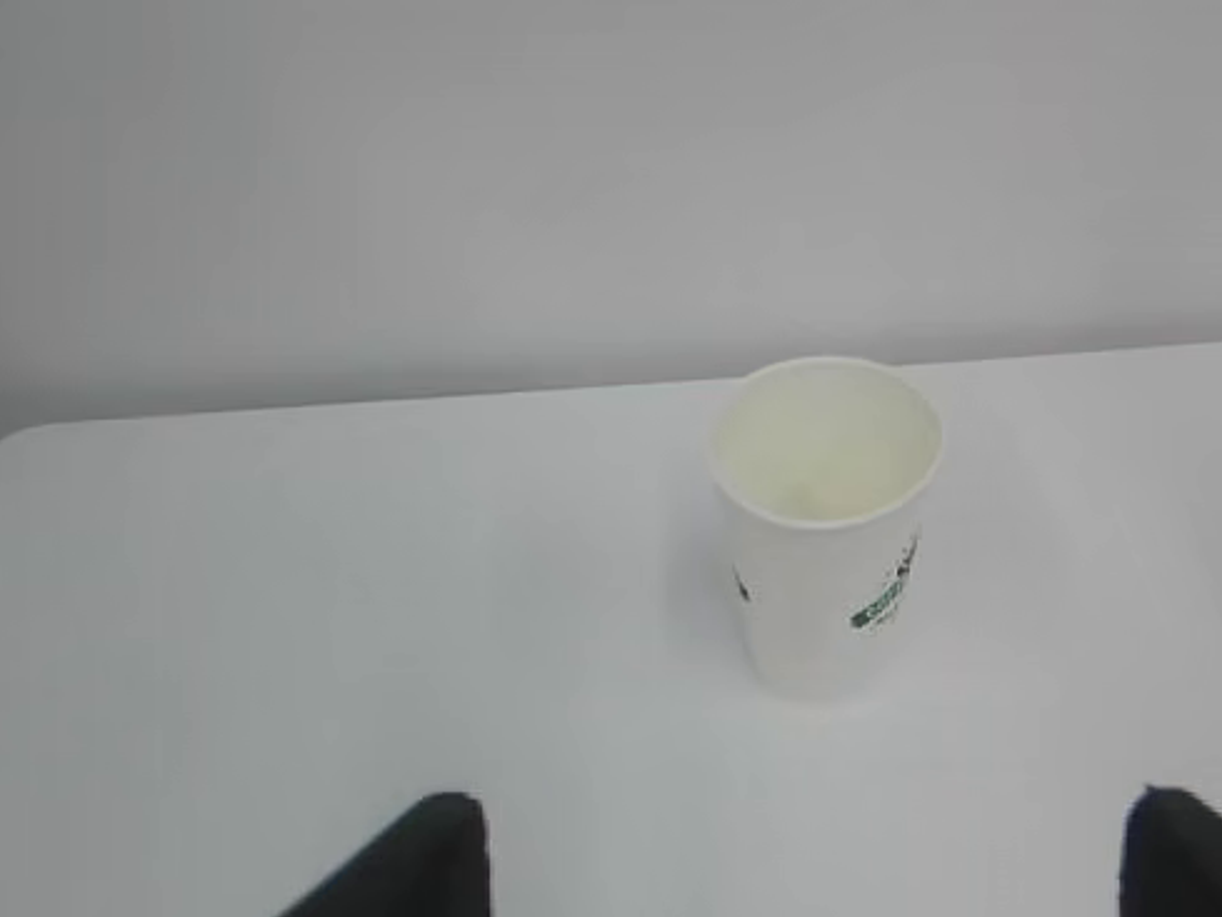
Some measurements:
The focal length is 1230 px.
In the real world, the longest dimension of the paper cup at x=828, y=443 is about 5.2 inches.
